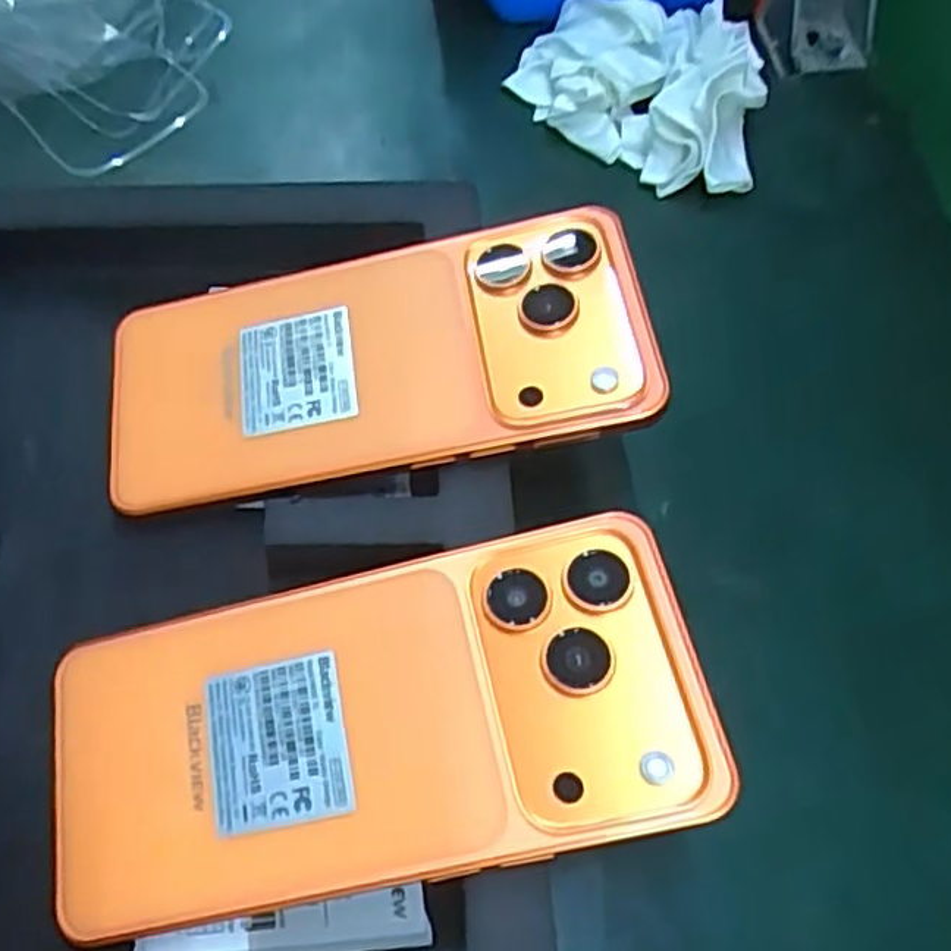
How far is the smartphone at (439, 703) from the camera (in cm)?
22.2
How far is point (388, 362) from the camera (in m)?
0.267
